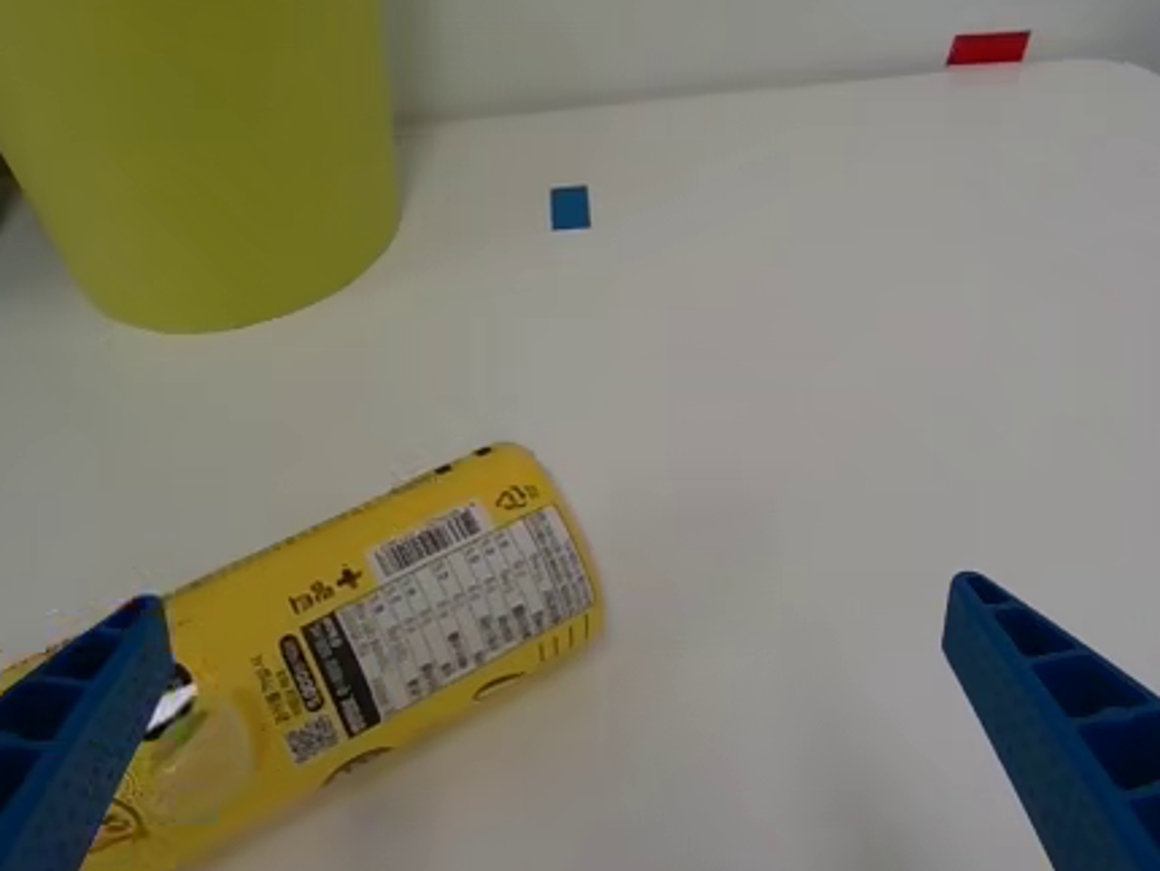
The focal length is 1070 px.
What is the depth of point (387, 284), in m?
0.479
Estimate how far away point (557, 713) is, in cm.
30.5
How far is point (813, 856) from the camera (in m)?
0.267
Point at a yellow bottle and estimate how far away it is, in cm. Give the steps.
Position in the image: (292, 670)
Edge pixels: (238, 562), (352, 767)
Size in pixels = sqrt((352 - 238)**2 + (767 - 562)**2) = 235 px
True size ~ 6.0 cm
Depth = focal length * true size / size in pixels = 1070 * 6.0 / 235 = 27.3 cm
